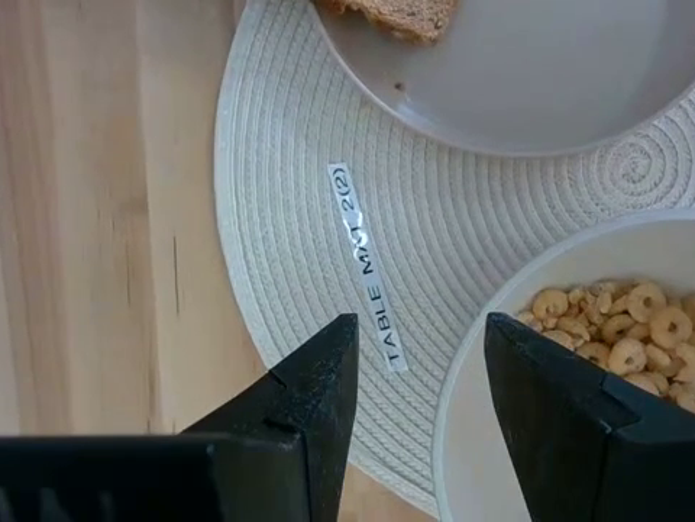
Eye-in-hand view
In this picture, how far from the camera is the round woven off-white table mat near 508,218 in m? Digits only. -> 0.204
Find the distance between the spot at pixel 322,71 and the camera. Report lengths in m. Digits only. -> 0.213
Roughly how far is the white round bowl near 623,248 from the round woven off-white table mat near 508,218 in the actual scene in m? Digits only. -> 0.062
